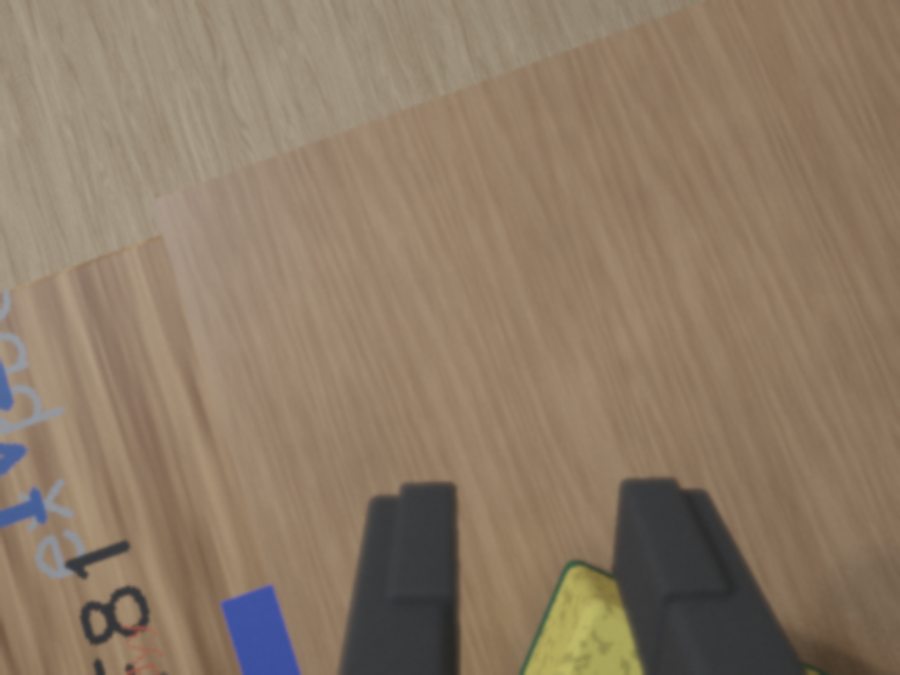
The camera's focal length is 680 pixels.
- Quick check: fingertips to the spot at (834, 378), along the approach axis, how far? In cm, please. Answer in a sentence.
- To be level with the spot at (834, 378), the gripper must still advance 8.7 centimetres.
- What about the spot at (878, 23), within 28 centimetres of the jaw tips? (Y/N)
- Y
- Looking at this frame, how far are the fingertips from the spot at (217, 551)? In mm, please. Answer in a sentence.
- The spot at (217, 551) is located 125 millimetres from the end effector's fingertips.
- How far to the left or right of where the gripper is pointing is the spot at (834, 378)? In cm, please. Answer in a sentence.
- The left/right displacement of the spot at (834, 378) relative to the tool tip is 9.1 centimetres to the right.
